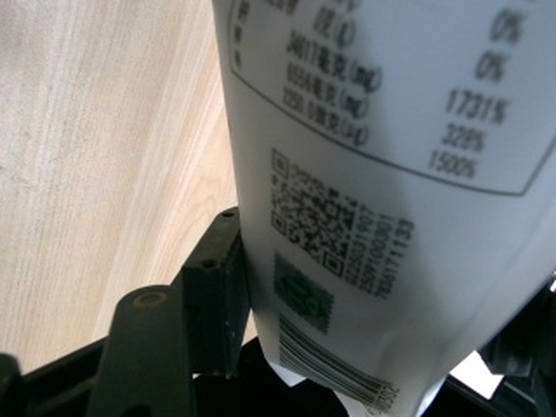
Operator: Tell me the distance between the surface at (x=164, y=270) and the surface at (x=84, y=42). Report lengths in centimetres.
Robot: 16.0 cm
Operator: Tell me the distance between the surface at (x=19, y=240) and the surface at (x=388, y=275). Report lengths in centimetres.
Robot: 18.0 cm
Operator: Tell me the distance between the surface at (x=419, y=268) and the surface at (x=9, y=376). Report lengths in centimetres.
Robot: 6.4 cm
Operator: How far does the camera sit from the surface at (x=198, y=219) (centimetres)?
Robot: 27.8 cm
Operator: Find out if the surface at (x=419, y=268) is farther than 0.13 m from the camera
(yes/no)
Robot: No
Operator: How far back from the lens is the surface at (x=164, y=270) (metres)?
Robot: 0.276 m
